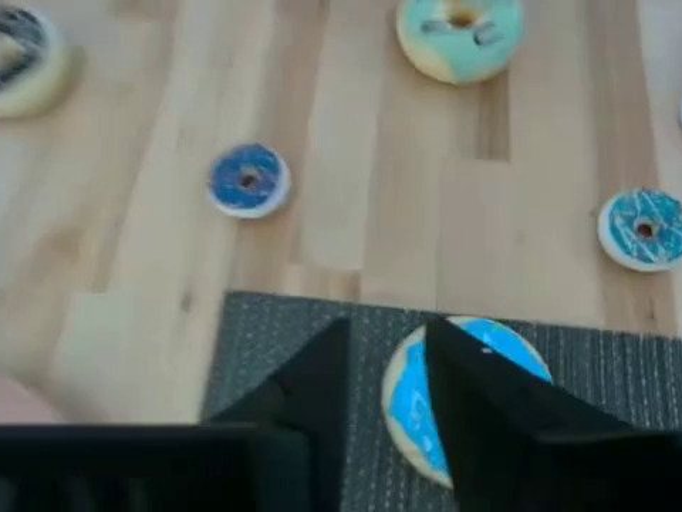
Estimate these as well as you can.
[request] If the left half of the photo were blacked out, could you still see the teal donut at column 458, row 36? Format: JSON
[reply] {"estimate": "yes"}
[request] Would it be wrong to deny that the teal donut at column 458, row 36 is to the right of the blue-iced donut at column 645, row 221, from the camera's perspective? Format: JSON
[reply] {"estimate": "no"}
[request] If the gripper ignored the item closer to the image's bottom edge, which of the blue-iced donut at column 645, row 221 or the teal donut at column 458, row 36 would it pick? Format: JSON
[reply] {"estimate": "the teal donut"}
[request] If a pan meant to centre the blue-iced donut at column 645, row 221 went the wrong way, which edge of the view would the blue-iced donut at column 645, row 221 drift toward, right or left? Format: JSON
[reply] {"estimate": "right"}
